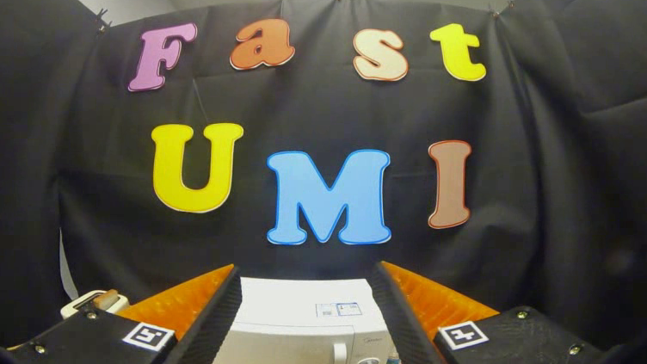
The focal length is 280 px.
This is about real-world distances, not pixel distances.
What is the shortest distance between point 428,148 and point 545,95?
52.0cm

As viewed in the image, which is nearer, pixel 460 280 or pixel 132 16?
pixel 460 280

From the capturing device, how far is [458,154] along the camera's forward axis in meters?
0.772

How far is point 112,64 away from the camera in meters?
0.777

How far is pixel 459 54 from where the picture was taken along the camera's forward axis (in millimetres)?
818

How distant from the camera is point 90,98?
29.33 inches

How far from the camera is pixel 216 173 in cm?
76.1

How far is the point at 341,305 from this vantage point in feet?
1.750

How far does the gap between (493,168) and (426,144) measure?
24.3 cm

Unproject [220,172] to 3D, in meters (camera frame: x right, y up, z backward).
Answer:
(-0.291, 0.027, -0.761)

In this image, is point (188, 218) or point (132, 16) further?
point (132, 16)

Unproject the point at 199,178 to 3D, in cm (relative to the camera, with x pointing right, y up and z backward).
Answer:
(-35.8, 0.6, -75.8)

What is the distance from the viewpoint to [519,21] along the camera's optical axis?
74.8 cm

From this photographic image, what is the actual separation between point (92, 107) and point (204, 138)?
0.523 meters

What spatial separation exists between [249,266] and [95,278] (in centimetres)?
61.6

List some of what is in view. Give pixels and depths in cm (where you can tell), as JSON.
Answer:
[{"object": "square black-and-white tag", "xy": [147, 336]}, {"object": "microwave", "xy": [303, 344], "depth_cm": 39.7}]

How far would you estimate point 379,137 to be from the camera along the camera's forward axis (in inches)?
30.38
